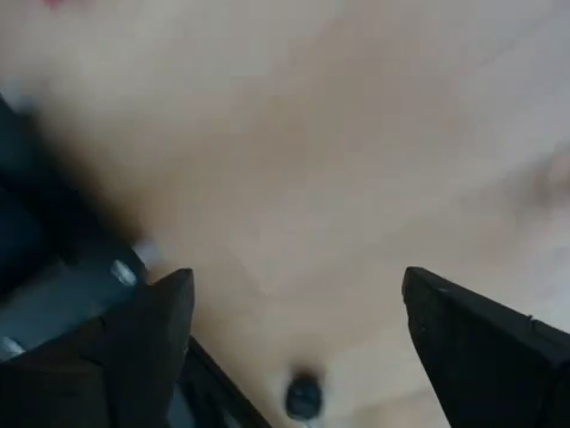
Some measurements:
- depth reading for the point at [83, 23]: 14 cm
- range to the point at [166, 357]: 8 cm
- the point at [429, 225] distance to camera: 17 cm
- the point at [410, 408] vs the point at [82, 354] closest: the point at [82, 354]
- lens-to-point at [221, 345] distance: 19 cm
- the point at [105, 322] depth value: 7 cm
